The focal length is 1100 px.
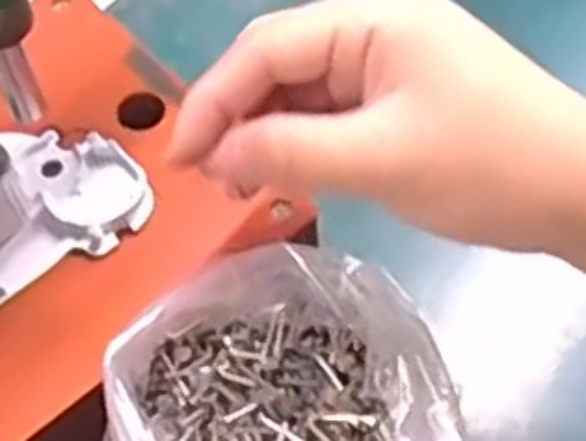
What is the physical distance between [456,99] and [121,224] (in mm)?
141

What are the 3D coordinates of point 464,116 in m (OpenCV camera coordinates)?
(0.042, -0.025, 0.269)

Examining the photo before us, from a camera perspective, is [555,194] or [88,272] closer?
[555,194]

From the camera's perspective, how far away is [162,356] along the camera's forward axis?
332 mm

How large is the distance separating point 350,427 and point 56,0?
8.30 inches

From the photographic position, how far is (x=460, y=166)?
272mm

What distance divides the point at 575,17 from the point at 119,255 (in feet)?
0.843

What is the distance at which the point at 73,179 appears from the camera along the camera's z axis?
0.378 m

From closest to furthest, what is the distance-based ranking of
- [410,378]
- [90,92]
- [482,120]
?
[482,120] → [410,378] → [90,92]

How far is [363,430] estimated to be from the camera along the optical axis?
312 millimetres

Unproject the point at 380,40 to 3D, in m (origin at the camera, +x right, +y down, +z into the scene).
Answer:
(0.022, -0.046, 0.279)

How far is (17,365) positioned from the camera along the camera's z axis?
13.62 inches

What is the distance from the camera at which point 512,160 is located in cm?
27.1

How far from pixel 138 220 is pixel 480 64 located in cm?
14.3

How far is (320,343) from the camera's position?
33.1 centimetres

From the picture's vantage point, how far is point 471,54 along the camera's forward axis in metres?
0.274

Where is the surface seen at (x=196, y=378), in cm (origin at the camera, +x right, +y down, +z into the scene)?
(-2.9, 4.7, 32.6)

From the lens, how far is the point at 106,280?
35.9 centimetres

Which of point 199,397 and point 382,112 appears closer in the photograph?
point 382,112

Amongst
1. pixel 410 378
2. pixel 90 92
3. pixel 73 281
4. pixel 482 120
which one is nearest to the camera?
pixel 482 120

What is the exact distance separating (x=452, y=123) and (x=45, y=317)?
0.156 m

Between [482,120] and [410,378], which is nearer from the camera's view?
[482,120]

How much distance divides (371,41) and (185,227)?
0.363ft
